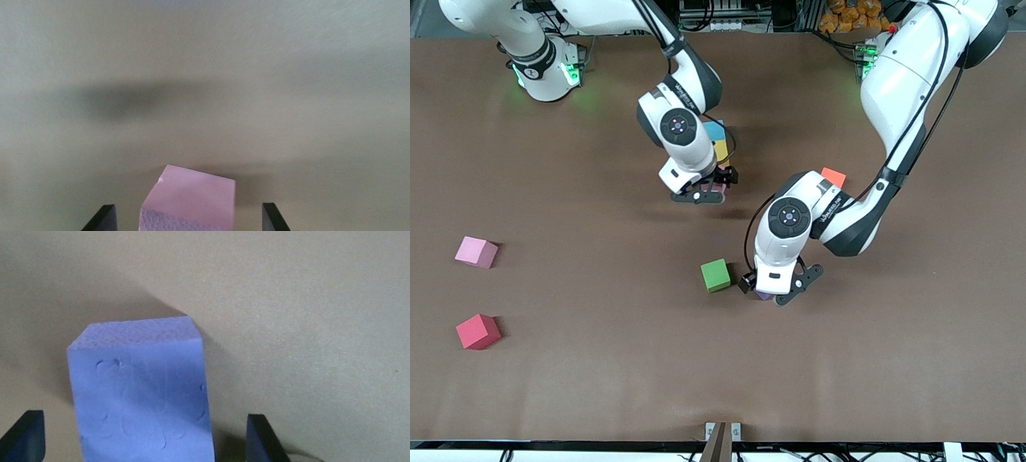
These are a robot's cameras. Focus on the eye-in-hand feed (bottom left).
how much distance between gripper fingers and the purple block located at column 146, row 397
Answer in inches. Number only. 1.1
